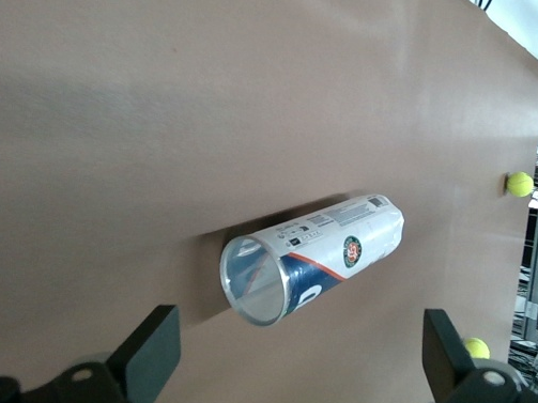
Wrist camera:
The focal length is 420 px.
<question>Suppose the robot wants the yellow-green tennis ball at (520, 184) to leave its view as fast as possible. Should it rotate the camera right or left?
A) right
B) left</question>
<answer>B</answer>
<question>Poking the yellow-green tennis ball so it moves toward the image's vertical centre line: right or left side?
A) left
B) right</question>
<answer>B</answer>
